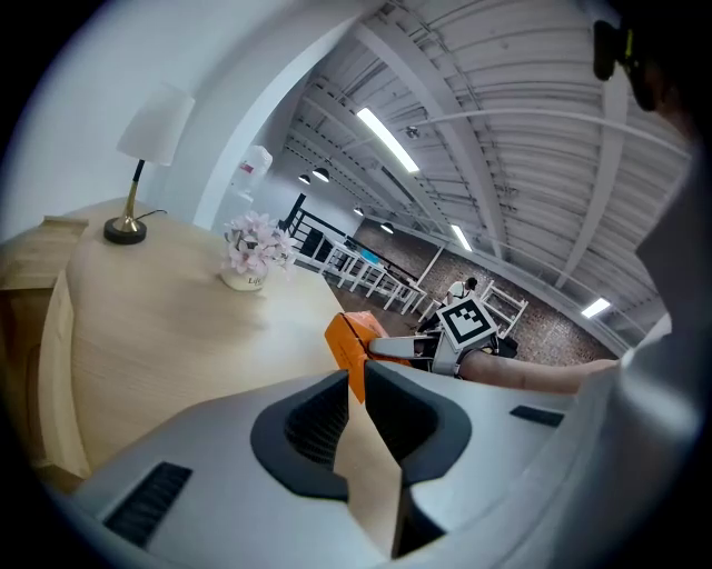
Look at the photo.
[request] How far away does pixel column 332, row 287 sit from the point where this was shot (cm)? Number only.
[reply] 317.1
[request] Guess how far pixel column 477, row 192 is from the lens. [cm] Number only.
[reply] 207.9
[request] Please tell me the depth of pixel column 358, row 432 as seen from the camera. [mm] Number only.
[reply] 234
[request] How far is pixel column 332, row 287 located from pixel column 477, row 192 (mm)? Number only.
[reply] 2972
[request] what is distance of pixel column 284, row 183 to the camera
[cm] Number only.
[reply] 426.2
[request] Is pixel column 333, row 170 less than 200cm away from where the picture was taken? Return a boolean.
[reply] False
